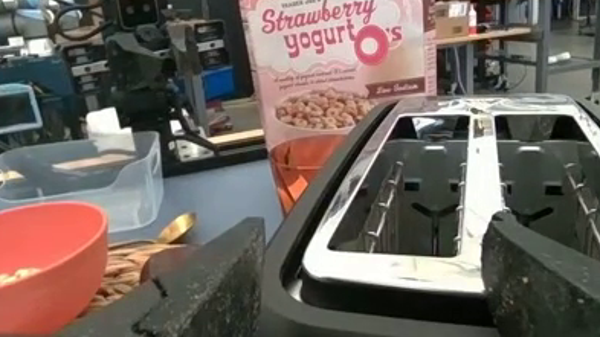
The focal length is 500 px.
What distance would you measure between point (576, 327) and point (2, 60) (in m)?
2.946

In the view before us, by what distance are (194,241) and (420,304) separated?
436mm

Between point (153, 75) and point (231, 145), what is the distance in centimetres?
29.5

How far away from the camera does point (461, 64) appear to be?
3447 millimetres

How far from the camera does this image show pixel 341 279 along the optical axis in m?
0.117

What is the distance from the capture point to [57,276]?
1.095ft

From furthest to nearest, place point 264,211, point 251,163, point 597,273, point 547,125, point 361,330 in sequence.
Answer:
point 251,163 → point 264,211 → point 547,125 → point 361,330 → point 597,273

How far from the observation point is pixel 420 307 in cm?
11.2

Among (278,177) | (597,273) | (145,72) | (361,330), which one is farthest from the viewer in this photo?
(145,72)

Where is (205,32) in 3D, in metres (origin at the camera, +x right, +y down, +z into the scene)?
(-0.109, -0.157, 0.565)

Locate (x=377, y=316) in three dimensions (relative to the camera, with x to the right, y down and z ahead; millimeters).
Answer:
(17, 32, 108)

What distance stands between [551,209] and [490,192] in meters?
0.113

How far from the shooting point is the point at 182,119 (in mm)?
723

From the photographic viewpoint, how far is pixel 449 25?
3129 mm

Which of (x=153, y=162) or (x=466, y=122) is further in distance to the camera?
(x=153, y=162)

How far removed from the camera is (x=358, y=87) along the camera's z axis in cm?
54.2

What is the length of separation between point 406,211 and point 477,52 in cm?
397.9

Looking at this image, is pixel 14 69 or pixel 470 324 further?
pixel 14 69

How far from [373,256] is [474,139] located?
3.71 inches

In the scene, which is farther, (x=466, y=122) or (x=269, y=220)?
(x=269, y=220)

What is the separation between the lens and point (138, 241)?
526 millimetres

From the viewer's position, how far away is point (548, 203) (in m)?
0.235

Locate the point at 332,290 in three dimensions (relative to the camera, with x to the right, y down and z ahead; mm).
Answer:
(8, 29, 119)
